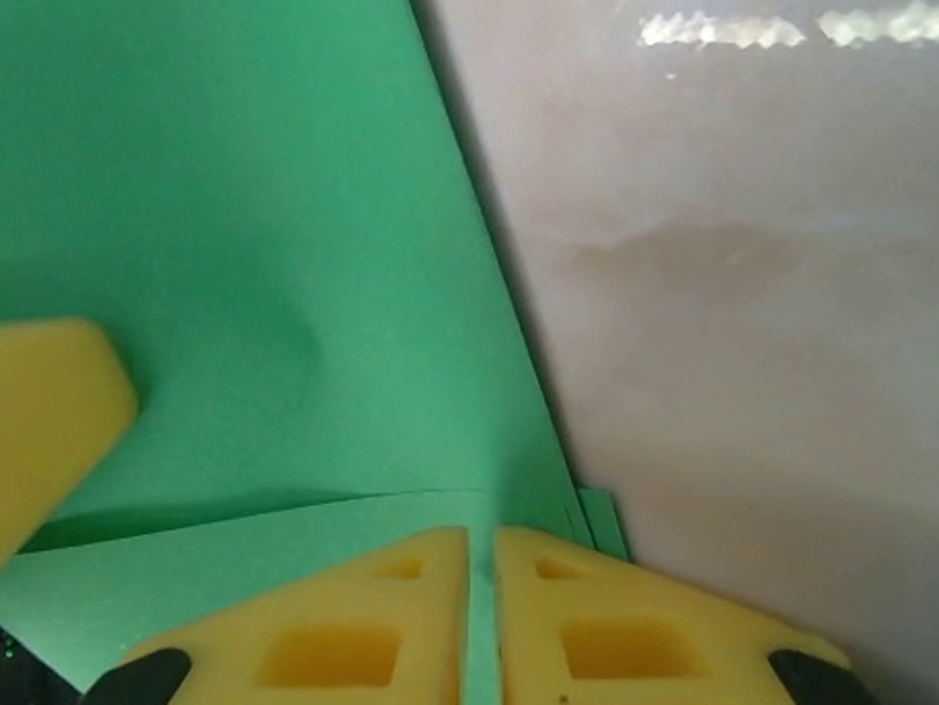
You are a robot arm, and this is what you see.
Seen from my wrist camera, is the green paper at pixel (142, 105) above or below my line, and how far (centimeters)? up: 4.5
The green paper at pixel (142, 105) — depth (centimeters)? 10.5
Does the end effector have to travel left to line up with the green paper at pixel (142, 105)? yes
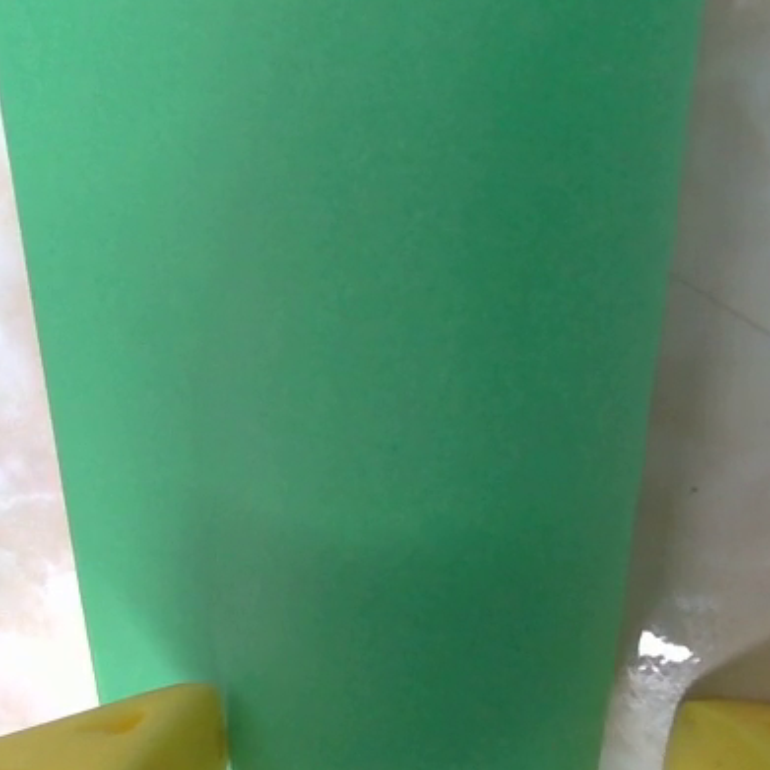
Seen from my wrist camera, is the thin bright green paper sheet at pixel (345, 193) above or below my line, and how far (centimeters)? up: 6.2
The thin bright green paper sheet — depth (centimeters)? 6.3
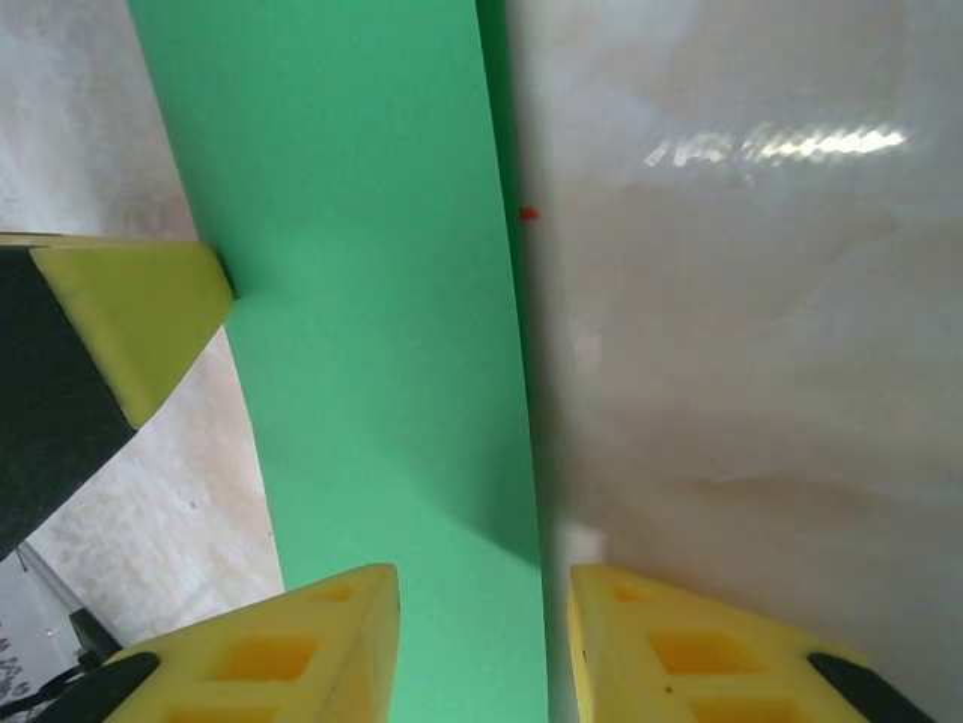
Seen from my wrist camera, is the green paper at pixel (328, 124) above or below my line, and how far (centimeters)? up: 6.6
The green paper at pixel (328, 124) — depth (centimeters)? 10.0
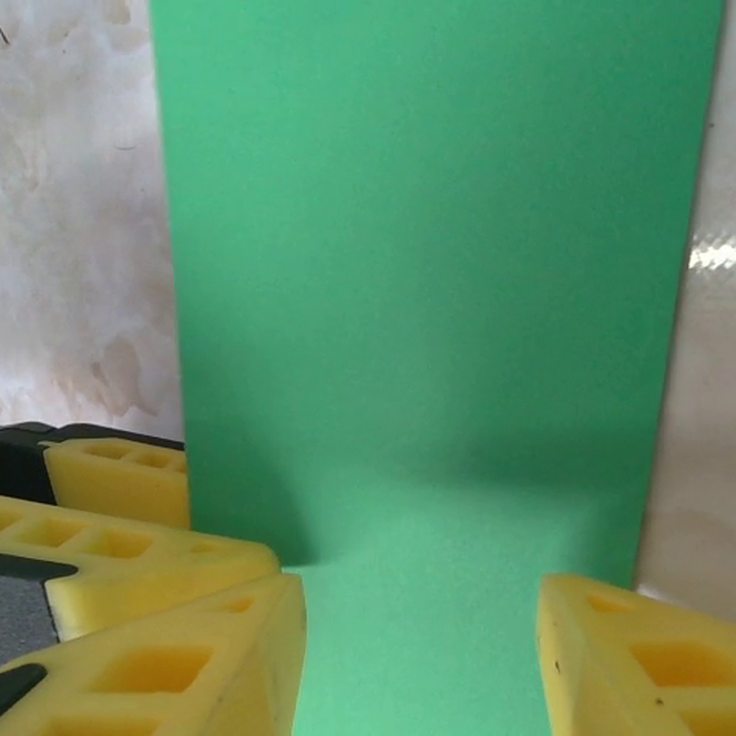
Seen from my wrist camera, is the thin bright green paper sheet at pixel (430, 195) above or below my line, and how far (centimeters)? up: 5.6
The thin bright green paper sheet — depth (centimeters)? 9.9
